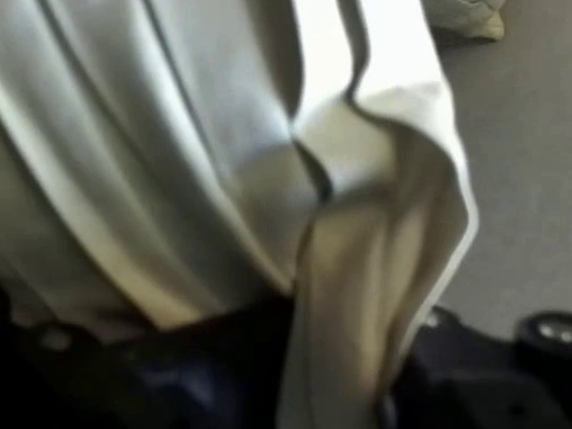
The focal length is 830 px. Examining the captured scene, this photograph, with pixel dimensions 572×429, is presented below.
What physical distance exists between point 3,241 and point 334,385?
0.184 ft

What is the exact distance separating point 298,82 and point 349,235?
0.026 metres

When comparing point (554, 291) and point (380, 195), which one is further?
point (554, 291)

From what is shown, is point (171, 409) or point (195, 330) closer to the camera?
point (171, 409)

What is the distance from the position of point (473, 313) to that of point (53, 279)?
1.120 ft

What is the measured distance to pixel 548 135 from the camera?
1.686 feet

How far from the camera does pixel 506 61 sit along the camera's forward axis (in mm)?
575

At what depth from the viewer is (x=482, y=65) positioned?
22.80 inches

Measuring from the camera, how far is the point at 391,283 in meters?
0.129

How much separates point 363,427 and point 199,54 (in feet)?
0.198

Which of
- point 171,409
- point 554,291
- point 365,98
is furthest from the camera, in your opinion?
point 554,291

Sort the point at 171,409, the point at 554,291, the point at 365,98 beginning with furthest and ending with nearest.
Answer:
the point at 554,291
the point at 365,98
the point at 171,409

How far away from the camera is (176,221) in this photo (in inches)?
5.03

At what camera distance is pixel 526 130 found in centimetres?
52.4

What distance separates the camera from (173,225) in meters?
0.128

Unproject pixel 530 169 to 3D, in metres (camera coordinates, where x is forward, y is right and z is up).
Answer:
(0.498, 0.134, 0.026)

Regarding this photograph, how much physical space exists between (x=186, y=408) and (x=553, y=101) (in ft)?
1.564

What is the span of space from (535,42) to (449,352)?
494mm

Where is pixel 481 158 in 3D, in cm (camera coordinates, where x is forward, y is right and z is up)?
(51.6, 11.2, 3.3)

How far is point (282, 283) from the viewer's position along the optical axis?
13.5 cm

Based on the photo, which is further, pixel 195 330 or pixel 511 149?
pixel 511 149

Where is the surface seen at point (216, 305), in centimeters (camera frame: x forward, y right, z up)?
(13.5, -1.1, -1.5)

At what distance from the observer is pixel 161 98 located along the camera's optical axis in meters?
0.115
